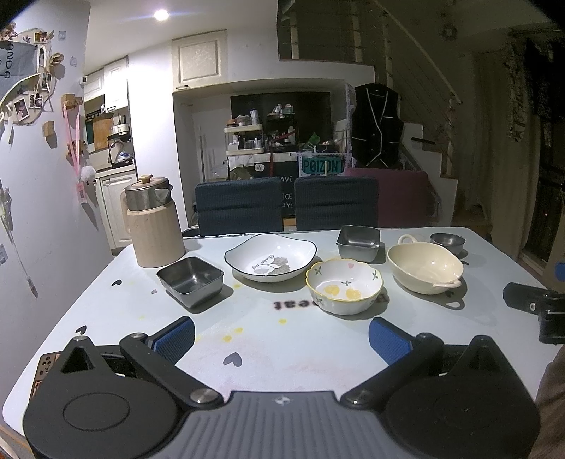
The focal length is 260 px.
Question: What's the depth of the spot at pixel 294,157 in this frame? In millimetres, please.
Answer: 2107 mm.

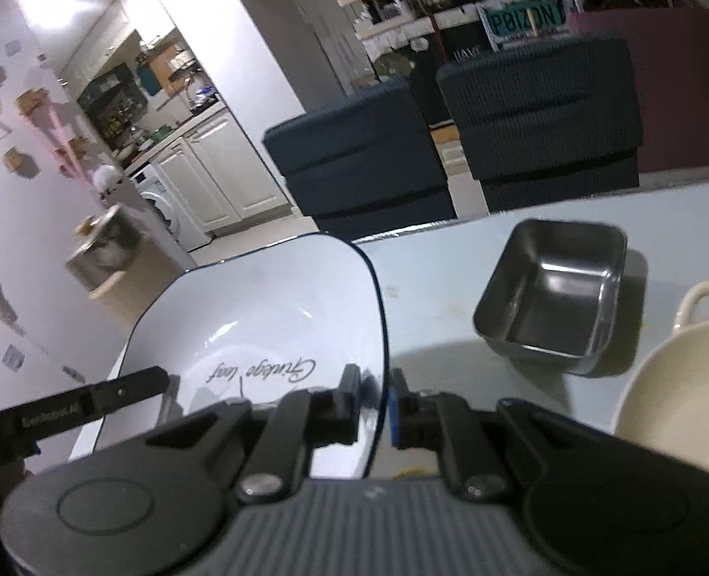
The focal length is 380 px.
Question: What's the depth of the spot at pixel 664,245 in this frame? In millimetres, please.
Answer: 270 mm.

